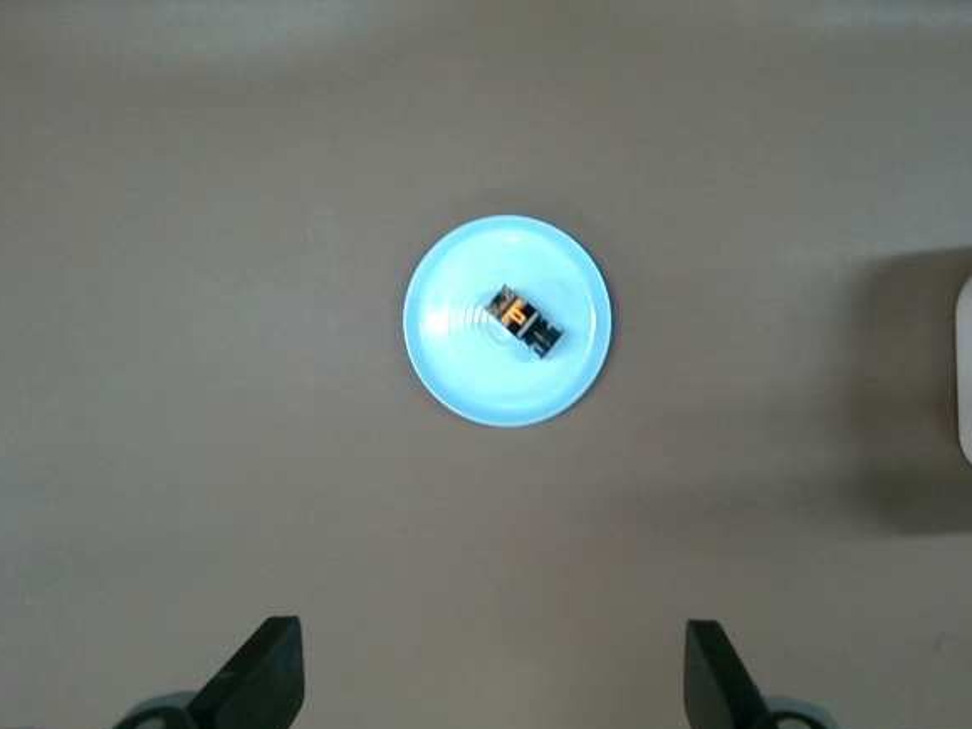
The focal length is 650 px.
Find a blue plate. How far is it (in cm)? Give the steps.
Position in the image: (470, 361)
Opposite edges: (506, 215), (506, 425)
Size in the image = 425 - 215 = 210 px
Actual size ~ 18.7 cm
Depth = focal length * actual size / size in the image = 650 * 18.7 / 210 = 57.9 cm
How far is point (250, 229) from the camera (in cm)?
59.9
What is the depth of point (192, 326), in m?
0.610
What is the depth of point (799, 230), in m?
0.579
